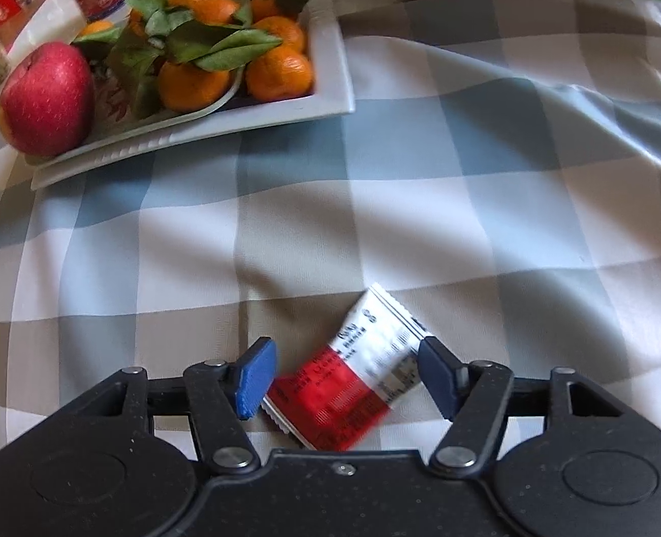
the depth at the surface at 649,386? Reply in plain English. The camera sees the surface at 649,386 at a depth of 133 mm.
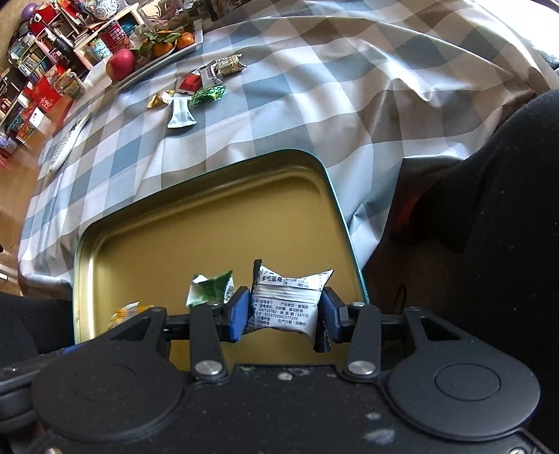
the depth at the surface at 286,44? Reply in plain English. The camera sees the surface at 286,44 at a depth of 375 mm.
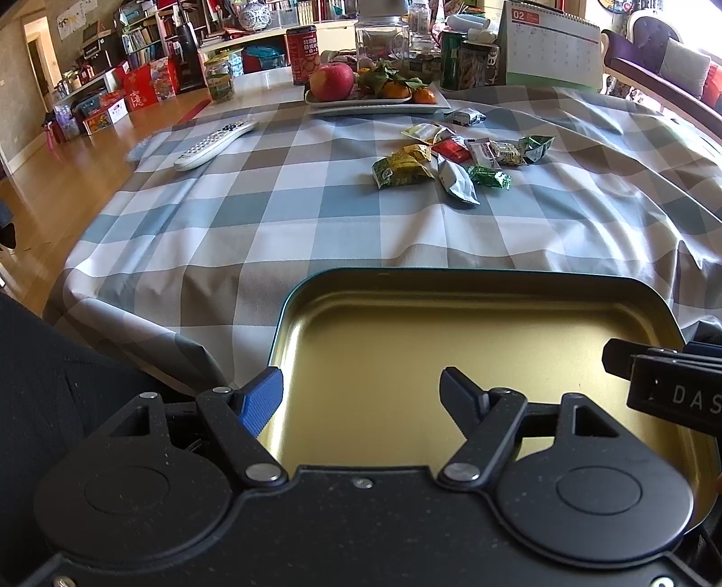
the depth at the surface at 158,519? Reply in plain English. The camera sees the surface at 158,519 at a depth of 41 mm.
